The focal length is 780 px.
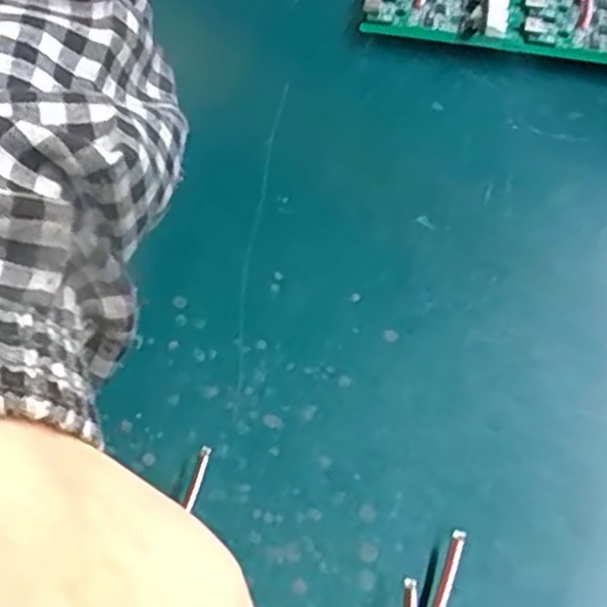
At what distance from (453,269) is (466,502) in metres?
0.08

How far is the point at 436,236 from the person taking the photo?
0.881 ft

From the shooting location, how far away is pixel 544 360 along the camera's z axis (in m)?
0.24

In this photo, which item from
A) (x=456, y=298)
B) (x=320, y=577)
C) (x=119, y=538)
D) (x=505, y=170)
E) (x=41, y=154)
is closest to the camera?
(x=119, y=538)

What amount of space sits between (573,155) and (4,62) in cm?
19.9

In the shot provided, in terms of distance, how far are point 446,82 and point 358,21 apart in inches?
1.74

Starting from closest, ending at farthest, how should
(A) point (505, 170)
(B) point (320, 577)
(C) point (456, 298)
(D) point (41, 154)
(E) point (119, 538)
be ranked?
1. (E) point (119, 538)
2. (D) point (41, 154)
3. (B) point (320, 577)
4. (C) point (456, 298)
5. (A) point (505, 170)

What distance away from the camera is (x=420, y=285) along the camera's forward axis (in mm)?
256

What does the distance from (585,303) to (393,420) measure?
75mm

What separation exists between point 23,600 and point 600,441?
162mm

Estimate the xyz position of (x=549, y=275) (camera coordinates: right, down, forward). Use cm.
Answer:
(7.9, -1.0, 26.2)

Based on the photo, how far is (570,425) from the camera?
23.1cm

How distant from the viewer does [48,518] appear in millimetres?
137

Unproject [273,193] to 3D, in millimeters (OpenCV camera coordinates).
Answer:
(-11, -40, 275)

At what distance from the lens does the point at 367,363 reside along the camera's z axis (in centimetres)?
23.9

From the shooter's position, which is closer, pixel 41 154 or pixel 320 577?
pixel 41 154

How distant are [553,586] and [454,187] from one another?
13.0 centimetres

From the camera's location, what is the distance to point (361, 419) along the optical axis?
0.23 metres

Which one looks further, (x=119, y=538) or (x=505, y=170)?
(x=505, y=170)

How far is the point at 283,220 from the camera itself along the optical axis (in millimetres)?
270

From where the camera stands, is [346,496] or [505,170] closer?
[346,496]

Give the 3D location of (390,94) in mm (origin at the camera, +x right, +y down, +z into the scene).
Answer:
(33, -81, 300)

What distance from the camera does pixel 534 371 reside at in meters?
0.24
